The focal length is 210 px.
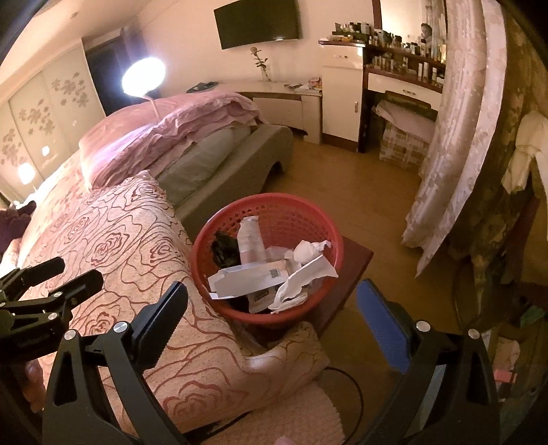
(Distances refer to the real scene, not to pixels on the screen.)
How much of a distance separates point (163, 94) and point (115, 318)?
3.94 meters

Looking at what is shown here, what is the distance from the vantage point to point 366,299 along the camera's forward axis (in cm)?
9.2

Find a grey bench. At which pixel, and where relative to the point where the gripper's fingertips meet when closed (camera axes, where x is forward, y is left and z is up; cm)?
(240, 154), offset (84.3, 15.3, 37.8)

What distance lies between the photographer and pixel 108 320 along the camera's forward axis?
17.1cm

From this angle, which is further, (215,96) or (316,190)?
(316,190)

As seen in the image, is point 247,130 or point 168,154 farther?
point 247,130

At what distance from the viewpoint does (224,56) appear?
5.682 ft

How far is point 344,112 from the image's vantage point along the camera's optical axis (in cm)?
120.3

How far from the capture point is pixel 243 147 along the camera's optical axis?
1001 mm

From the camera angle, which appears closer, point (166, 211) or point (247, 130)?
point (166, 211)

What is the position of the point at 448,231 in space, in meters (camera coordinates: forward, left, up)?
(0.476, -0.542, -0.019)

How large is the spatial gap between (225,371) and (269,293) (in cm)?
12.1

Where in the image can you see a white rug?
(291,421)

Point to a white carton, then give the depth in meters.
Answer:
(250, 277), 0.246 meters

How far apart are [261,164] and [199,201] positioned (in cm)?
38.9

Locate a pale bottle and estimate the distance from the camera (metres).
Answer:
(252, 240), 0.314 metres

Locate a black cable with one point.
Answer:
(361,397)

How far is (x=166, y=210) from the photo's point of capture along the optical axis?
333 mm

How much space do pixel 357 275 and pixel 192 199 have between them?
0.69 m

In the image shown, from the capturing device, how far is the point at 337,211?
3.352 feet

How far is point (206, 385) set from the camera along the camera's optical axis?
0.13 meters

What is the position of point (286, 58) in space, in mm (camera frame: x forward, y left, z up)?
(1443, -128, 1486)

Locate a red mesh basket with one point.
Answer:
(274, 199)
